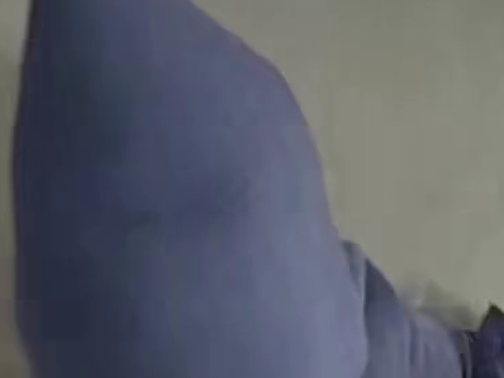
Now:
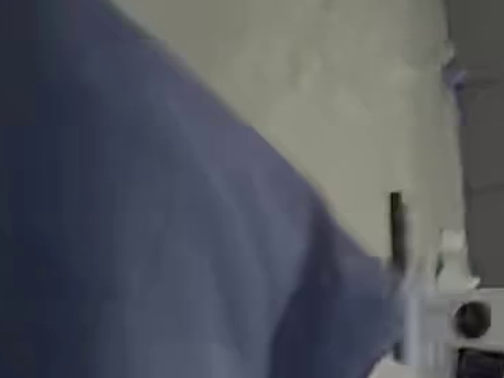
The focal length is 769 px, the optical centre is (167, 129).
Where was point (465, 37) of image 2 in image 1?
out of view
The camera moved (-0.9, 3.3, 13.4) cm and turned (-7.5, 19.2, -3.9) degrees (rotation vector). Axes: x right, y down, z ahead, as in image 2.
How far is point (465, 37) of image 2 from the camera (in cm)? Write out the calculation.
In image 1: out of view, so can't triangulate
Depth ≈ 110.4 cm
